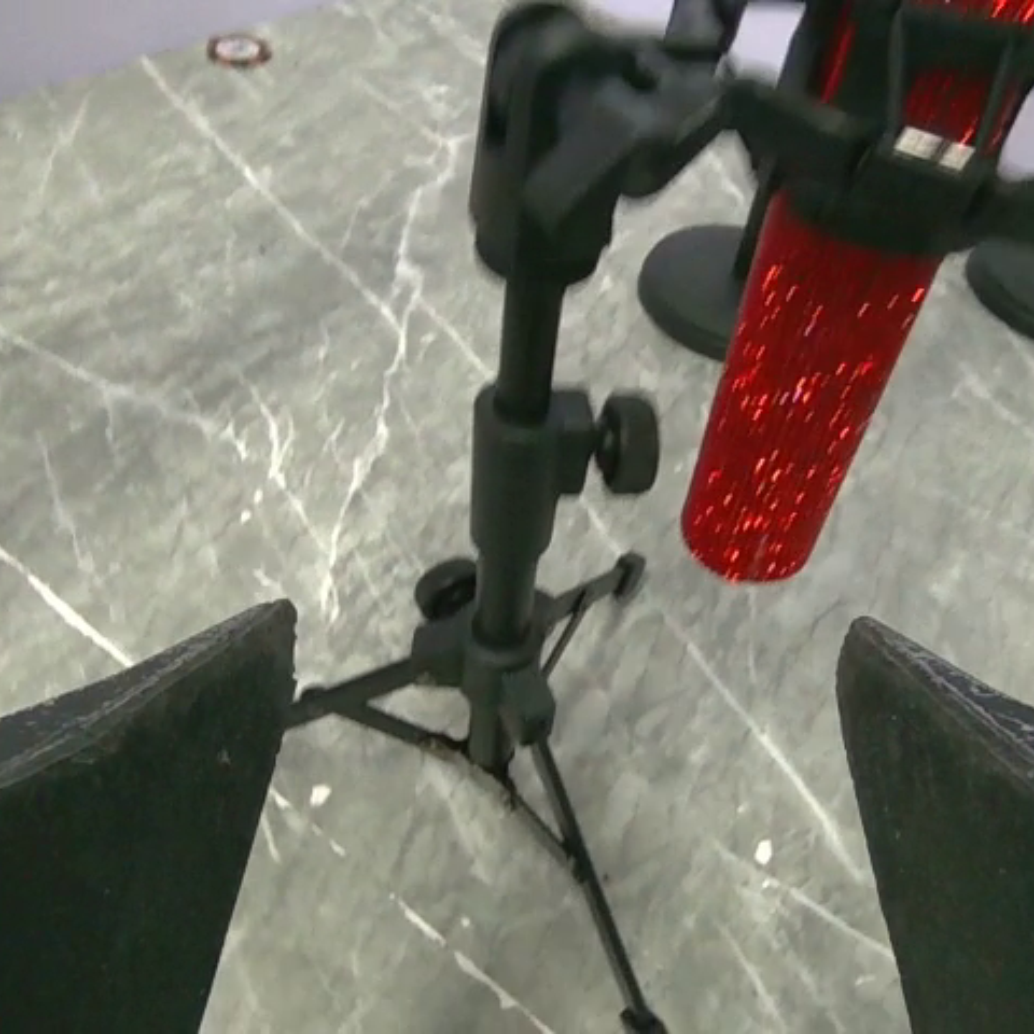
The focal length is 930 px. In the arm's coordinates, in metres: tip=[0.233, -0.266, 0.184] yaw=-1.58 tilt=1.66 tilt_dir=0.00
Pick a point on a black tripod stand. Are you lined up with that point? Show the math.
Black tripod stand: at (595, 128)
Where the gripper would land if it went straight down: (508, 979)
Gap right in the picture: about -0.004 m
Gap up in the picture: about 0.031 m
Picture right, in the arm's axes = (cos(yaw), sin(yaw)) = (cos(-1.58), sin(-1.58)) = (-0.009, -1.000)
Picture up, in the arm's axes = (-sin(yaw), cos(yaw)) = (1.000, -0.009)
Move = gap right * picture right + gap up * picture up = -0.004 * (-0.009, -1.000) + 0.031 * (1.000, -0.009) = (0.031, 0.004) m
Goal = tip + move = (0.233, -0.266) + (0.031, 0.004) = (0.264, -0.262) m
Length of the move = sqrt(0.031^2 + 0.004^2) = 0.031 m
Lined up (within 0.02 m)? 0.031 >= 0.02, so no
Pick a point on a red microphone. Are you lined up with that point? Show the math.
Red microphone: at (836, 291)
Where the gripper would land if it went straight down: (508, 979)
Gap right in the picture: about 0.051 m
Gap up in the picture: about 0.078 m
Picture right, in the arm's axes = (cos(yaw), sin(yaw)) = (cos(-1.58), sin(-1.58)) = (-0.009, -1.000)
Picture up, in the arm's axes = (-sin(yaw), cos(yaw)) = (1.000, -0.009)
Move = gap right * picture right + gap up * picture up = 0.051 * (-0.009, -1.000) + 0.078 * (1.000, -0.009) = (0.078, -0.052) m
Goal = tip + move = (0.233, -0.266) + (0.078, -0.052) = (0.311, -0.318) m
Length of the move = sqrt(0.078^2 + (-0.052)^2) = 0.094 m
Lined up (within 0.02 m)? 0.094 >= 0.02, so no
